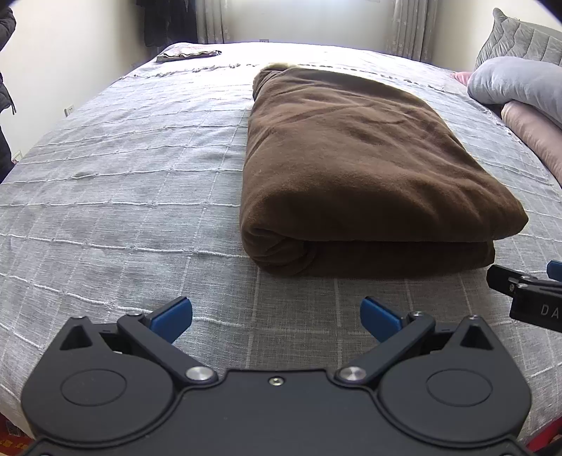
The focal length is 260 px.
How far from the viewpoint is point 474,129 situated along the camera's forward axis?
503 millimetres

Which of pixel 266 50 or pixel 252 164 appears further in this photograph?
pixel 266 50

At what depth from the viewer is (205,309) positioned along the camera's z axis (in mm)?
207

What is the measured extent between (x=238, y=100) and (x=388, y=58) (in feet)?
3.736

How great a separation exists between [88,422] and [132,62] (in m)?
2.354

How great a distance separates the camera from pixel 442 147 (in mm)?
244

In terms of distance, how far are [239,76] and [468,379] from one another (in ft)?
2.599

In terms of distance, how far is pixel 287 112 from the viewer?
10.55 inches

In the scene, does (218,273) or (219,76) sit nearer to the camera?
(218,273)

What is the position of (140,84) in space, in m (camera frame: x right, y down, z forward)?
(-0.451, -0.514, 0.672)

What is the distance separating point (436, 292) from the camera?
0.694 ft

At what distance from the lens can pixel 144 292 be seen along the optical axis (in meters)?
0.213

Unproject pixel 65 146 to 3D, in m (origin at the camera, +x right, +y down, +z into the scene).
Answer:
(-0.460, -0.200, 0.403)

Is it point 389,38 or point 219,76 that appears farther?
point 389,38

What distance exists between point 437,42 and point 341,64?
189.1 centimetres

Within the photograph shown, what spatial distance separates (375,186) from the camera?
0.168 metres

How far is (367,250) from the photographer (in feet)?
0.718

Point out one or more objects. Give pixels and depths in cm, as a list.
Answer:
- bed [123,196]: 29.7 cm
- folded brown garment [358,168]: 18.2 cm
